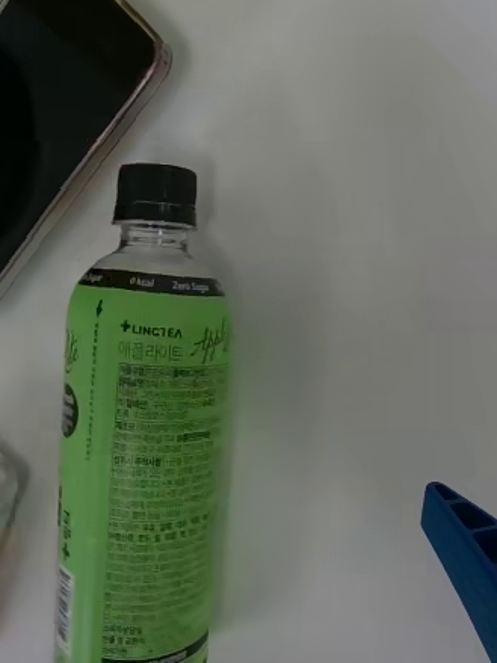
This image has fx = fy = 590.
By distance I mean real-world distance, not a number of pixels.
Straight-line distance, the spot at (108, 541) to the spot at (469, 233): 168mm.
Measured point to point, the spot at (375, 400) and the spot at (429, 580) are 71mm apart.
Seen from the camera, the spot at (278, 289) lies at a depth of 242mm.
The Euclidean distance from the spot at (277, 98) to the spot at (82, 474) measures 163mm.
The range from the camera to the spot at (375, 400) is 231mm.
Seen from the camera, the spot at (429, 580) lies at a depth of 228mm.
